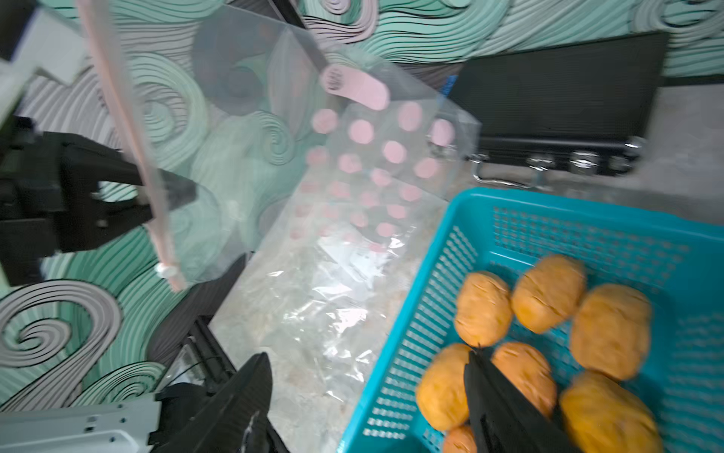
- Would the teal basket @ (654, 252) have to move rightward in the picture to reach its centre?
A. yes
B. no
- B
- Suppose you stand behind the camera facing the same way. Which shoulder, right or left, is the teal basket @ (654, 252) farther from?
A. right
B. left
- B
